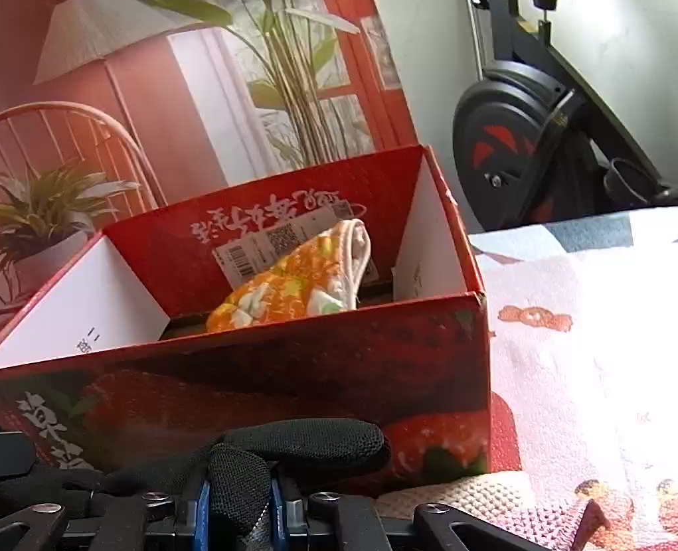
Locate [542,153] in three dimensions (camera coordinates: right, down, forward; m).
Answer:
(0.424, -0.260, 0.942)

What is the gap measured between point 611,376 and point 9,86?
2.814 ft

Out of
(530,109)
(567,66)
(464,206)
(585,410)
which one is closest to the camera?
(585,410)

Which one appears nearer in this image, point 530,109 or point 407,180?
point 407,180

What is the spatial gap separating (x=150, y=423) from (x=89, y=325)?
0.179m

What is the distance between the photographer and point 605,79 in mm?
1021

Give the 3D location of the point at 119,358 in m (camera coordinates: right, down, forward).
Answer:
(-0.102, 0.037, 0.214)

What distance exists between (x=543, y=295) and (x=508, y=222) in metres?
0.826

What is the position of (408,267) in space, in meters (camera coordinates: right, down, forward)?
(0.051, -0.007, 0.361)

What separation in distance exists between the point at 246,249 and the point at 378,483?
25.4 centimetres

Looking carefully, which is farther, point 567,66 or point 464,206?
point 464,206

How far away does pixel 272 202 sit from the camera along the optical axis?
408 mm

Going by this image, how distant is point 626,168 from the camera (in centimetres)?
63.9

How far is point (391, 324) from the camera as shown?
191 mm

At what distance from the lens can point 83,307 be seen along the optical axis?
372 millimetres

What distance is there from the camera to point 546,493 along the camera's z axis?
0.233 meters

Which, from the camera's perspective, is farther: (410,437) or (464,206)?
(464,206)

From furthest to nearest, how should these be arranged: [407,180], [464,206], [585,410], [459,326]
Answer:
[464,206] > [407,180] > [585,410] > [459,326]

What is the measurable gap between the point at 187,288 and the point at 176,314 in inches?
1.42

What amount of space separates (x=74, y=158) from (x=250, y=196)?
19.27 inches

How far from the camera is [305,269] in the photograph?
31.7cm

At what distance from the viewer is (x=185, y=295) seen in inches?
18.02

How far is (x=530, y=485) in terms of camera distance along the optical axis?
9.48 inches
